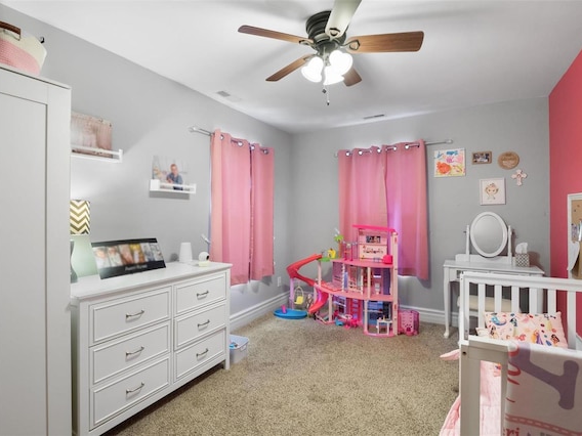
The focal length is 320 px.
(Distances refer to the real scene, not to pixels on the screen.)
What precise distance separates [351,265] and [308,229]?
107 centimetres

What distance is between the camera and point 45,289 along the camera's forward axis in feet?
4.88

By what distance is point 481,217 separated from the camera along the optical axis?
351 centimetres

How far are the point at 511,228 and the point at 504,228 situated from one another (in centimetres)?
7

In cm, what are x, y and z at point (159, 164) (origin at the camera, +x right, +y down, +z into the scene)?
(-112, -46, 266)

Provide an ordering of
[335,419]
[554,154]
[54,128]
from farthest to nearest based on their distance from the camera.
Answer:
[554,154] > [335,419] > [54,128]

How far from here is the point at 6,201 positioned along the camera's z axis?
1351 millimetres

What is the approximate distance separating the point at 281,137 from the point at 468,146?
229 cm

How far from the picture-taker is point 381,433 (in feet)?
6.01

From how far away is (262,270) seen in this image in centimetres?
382

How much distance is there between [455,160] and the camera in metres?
3.65

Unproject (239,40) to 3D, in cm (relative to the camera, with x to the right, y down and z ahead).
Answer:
(-35, -120, 214)

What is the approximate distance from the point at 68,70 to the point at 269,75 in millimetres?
1467

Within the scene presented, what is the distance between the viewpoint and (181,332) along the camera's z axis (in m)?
2.18

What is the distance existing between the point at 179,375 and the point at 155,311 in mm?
522

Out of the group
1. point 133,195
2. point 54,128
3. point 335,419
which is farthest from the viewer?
point 133,195

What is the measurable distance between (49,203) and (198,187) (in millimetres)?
1622

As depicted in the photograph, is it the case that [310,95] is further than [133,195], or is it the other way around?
[310,95]

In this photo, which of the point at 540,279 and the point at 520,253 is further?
the point at 520,253

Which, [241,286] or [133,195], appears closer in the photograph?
[133,195]

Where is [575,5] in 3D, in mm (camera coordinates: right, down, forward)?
(1594, -1194, 1839)

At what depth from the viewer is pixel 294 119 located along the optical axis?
392 cm

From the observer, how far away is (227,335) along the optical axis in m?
2.60
